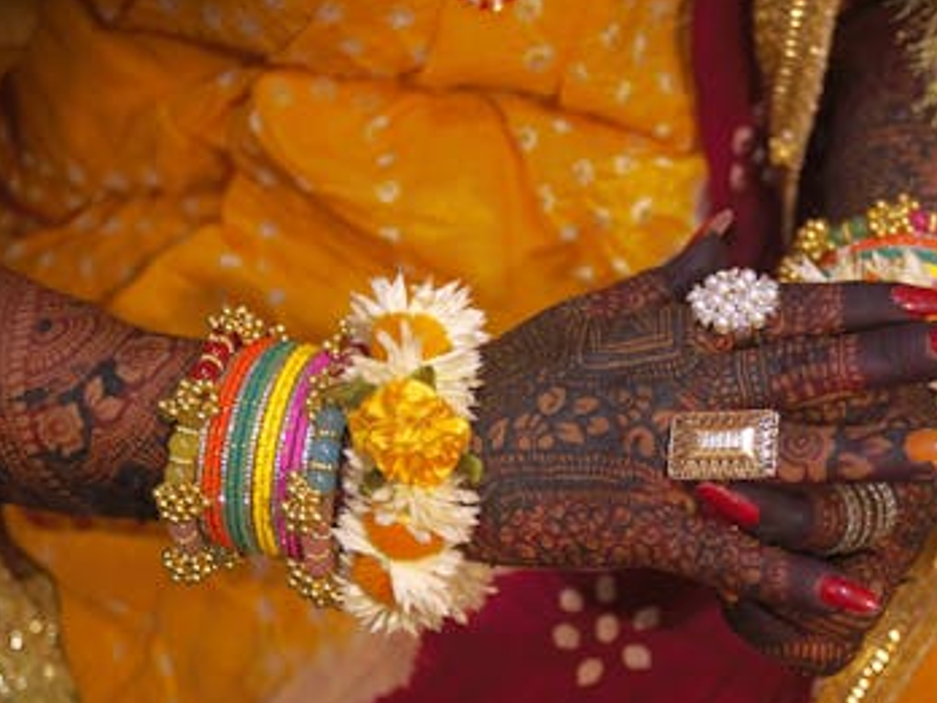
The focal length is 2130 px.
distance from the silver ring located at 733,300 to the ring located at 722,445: 5.0 centimeters
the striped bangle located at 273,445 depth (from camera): 67.1 centimeters
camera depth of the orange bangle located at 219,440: 67.2 centimeters
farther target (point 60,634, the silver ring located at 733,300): point 60,634
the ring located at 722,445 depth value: 65.3 centimeters
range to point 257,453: 67.0 centimeters
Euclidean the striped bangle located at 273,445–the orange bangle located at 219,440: 1.7 centimeters
